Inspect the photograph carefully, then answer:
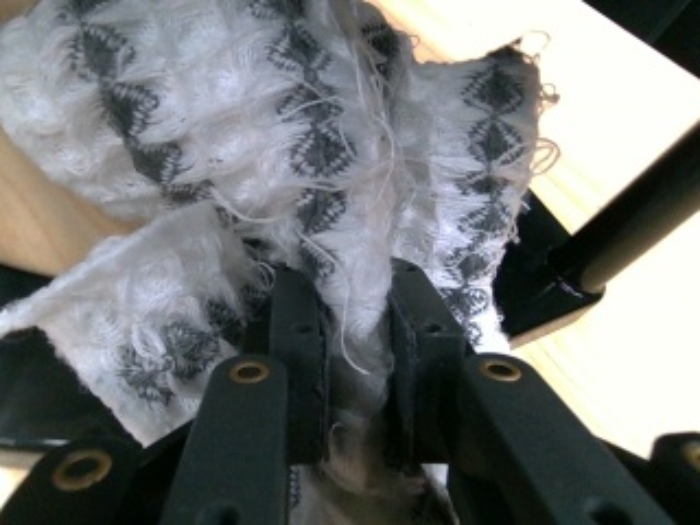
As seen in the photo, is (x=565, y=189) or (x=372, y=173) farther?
(x=565, y=189)

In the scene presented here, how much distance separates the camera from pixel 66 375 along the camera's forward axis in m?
0.085

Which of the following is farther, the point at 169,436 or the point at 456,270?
the point at 456,270

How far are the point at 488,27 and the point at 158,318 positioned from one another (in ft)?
0.900

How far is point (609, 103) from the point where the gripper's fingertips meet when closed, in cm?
22.6

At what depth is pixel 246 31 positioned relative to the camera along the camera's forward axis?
0.272 ft

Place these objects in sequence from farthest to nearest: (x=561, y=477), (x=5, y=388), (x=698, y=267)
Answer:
(x=698, y=267) → (x=5, y=388) → (x=561, y=477)

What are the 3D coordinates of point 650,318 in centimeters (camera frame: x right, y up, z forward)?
(10.5, -2.0, 17.7)

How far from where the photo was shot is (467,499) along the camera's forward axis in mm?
71

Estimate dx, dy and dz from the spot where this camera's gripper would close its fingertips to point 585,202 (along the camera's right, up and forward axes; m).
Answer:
(0.100, 0.032, 0.098)

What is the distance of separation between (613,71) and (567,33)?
0.039 meters

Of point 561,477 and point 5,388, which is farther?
point 5,388

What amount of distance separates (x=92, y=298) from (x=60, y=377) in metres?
0.017

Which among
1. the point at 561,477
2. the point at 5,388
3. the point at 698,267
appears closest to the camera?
the point at 561,477

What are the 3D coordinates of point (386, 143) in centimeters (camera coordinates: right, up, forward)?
(0.6, 2.1, 8.5)

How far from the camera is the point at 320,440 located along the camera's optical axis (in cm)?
7.4

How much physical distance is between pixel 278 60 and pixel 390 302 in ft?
0.155

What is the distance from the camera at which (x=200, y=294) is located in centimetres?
8.8

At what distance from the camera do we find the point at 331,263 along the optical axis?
0.272ft

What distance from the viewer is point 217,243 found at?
9.0cm

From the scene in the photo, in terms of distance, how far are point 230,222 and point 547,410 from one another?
0.062 m

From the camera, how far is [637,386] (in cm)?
15.7

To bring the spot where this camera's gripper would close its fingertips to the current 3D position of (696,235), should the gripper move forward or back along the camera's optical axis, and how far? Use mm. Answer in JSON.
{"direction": "forward", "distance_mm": 103}

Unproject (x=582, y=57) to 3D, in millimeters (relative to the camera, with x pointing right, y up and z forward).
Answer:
(136, 121, 293)

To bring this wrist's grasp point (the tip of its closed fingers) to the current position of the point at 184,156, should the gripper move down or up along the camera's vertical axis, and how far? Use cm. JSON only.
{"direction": "up", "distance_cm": 2.7}

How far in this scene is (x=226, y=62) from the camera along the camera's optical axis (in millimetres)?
84
